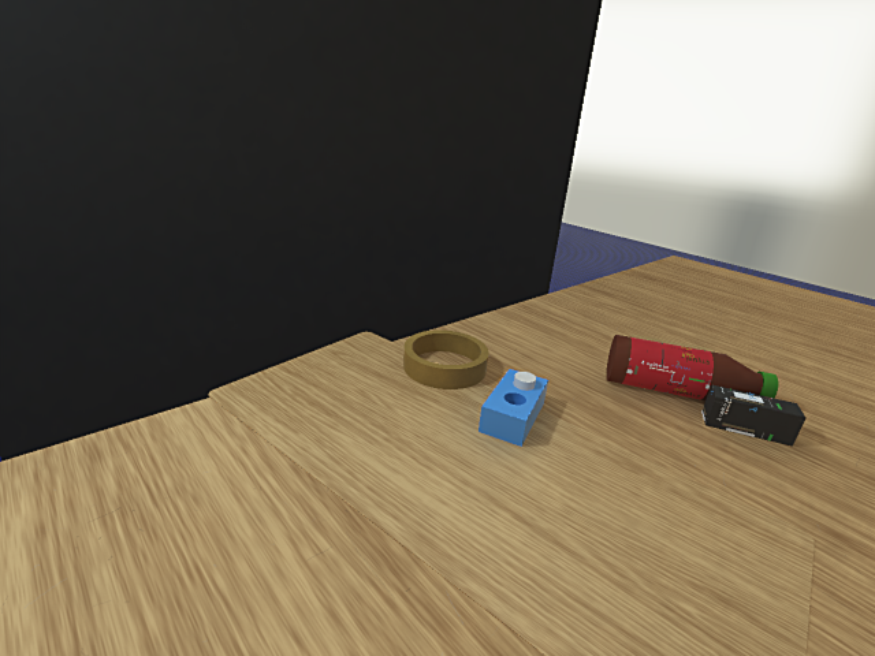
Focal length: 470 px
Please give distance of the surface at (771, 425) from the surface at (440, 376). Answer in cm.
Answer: 31.3 cm
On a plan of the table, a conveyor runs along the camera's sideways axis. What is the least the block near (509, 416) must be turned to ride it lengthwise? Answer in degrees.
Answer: 64 degrees
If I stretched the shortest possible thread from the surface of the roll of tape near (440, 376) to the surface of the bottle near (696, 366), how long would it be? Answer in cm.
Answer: 13.1 cm
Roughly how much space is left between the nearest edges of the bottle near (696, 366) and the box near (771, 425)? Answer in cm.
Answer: 0.7 cm
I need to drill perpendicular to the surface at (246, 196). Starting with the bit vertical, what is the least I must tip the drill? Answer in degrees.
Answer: 90 degrees
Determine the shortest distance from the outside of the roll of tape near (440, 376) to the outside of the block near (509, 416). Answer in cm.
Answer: 3.0 cm
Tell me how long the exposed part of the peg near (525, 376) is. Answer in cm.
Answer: 0.9 cm
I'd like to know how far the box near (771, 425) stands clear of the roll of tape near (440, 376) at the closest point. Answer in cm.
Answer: 22.1 cm
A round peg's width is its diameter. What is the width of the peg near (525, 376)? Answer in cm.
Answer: 2.0 cm
